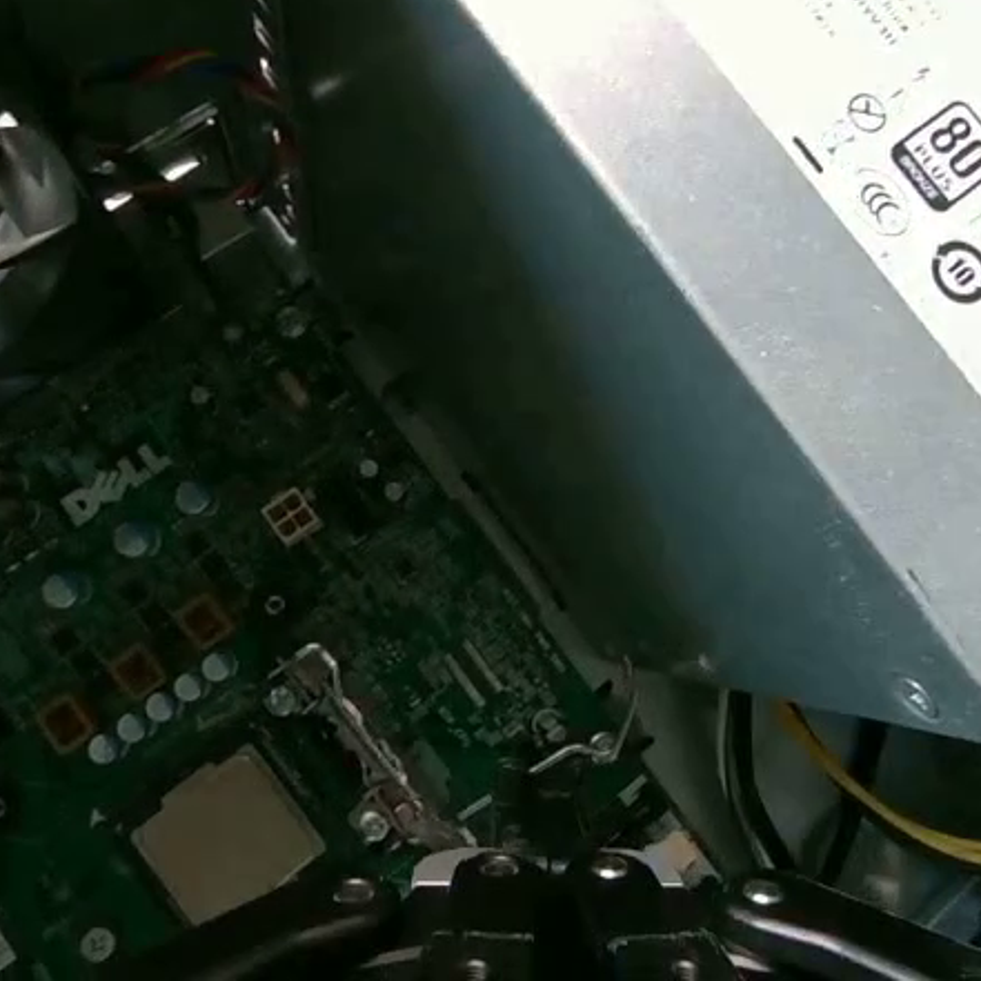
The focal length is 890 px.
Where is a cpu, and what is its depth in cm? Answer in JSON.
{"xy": [225, 828], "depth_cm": 19.7}
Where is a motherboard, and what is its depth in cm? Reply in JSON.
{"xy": [107, 581], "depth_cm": 20.7}
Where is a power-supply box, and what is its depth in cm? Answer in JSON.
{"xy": [773, 290], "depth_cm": 8.7}
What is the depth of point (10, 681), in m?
0.201
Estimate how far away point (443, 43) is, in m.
0.097
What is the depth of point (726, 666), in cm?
14.8
